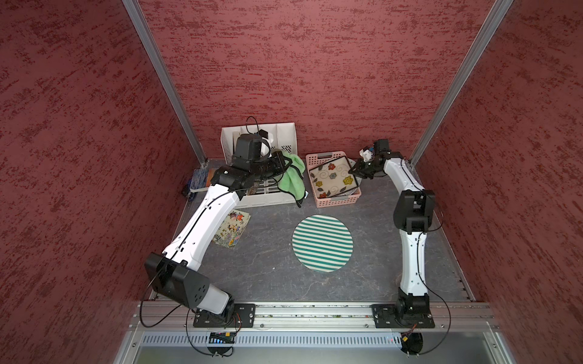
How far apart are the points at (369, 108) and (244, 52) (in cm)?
58.1
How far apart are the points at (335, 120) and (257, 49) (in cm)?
45.9
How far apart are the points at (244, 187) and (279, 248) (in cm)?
47.1
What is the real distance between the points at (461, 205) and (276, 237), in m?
0.779
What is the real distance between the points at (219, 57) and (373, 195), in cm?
90.0
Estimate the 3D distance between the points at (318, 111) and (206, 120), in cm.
54.6
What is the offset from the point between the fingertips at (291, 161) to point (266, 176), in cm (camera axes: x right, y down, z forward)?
-6.9, 5.1, -10.2
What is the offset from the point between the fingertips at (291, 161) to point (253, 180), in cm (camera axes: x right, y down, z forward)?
-9.1, 6.3, -17.8
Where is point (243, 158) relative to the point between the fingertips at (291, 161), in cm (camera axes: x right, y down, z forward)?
-11.2, 0.8, -19.3
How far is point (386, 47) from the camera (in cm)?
81.6
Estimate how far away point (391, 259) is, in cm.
88.8
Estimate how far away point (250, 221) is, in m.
0.988
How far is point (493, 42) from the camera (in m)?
0.766
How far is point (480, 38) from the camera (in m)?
0.780
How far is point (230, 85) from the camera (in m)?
0.935
